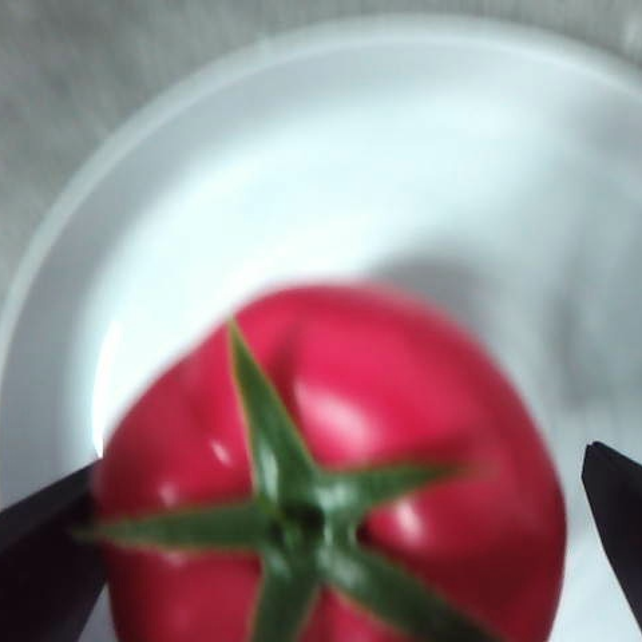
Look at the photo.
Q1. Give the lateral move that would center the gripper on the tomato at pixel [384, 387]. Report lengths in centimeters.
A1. 0.2 centimeters to the right

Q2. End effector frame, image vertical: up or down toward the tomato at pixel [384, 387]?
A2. up

